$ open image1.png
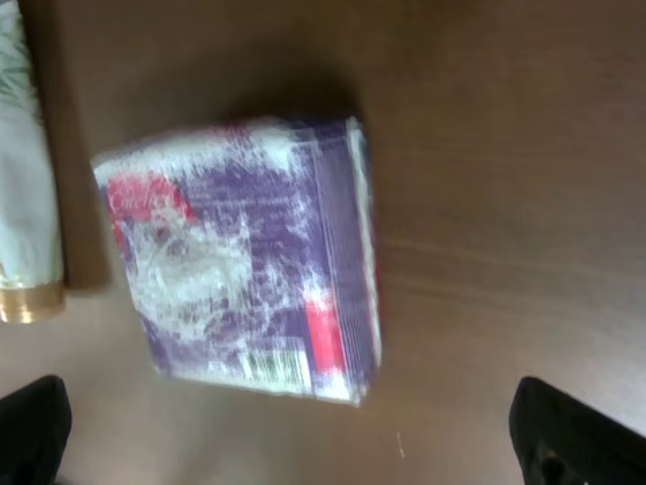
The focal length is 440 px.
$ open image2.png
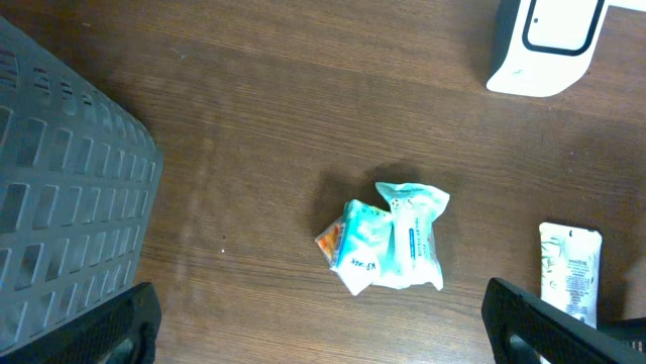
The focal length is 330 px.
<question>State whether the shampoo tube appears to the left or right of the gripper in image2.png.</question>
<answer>right</answer>
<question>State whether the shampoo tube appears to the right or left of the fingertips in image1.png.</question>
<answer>left</answer>
